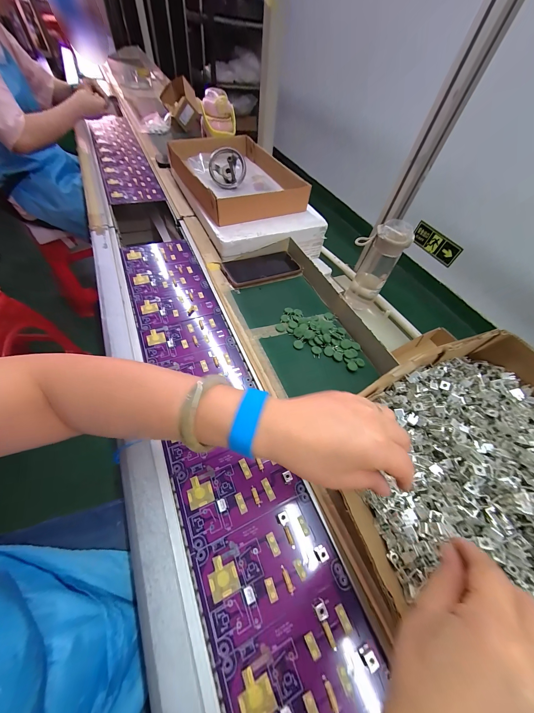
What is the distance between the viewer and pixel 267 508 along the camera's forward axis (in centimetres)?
28.4

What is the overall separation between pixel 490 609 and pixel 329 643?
0.163 m

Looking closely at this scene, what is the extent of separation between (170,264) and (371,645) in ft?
2.132

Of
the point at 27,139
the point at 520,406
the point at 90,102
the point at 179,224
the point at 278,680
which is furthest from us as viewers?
the point at 90,102

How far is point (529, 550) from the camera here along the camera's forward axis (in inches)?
8.68

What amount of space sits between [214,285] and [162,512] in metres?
0.389

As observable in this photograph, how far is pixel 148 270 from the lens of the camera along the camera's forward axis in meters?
0.509

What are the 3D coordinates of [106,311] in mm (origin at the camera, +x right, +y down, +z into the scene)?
(-286, -80, 427)

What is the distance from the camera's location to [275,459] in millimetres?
184

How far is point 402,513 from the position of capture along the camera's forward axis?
258mm

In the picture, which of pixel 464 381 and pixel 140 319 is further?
pixel 140 319

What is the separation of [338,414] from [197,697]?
0.841 feet

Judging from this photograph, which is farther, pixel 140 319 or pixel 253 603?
pixel 140 319

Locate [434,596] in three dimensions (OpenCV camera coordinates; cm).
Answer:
(11.6, 16.6, 16.7)

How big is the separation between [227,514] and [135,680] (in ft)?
0.855

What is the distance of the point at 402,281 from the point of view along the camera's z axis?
1948 mm

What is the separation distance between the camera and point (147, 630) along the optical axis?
215mm

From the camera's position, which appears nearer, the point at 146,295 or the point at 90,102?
the point at 146,295

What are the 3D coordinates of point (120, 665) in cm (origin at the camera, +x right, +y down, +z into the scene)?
(-17.5, 37.0, 28.7)

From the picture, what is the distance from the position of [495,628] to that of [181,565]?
0.245m

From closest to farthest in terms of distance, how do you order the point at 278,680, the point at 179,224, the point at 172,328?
the point at 278,680 → the point at 172,328 → the point at 179,224

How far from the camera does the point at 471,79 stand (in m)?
0.396

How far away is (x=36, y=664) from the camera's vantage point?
0.624 ft
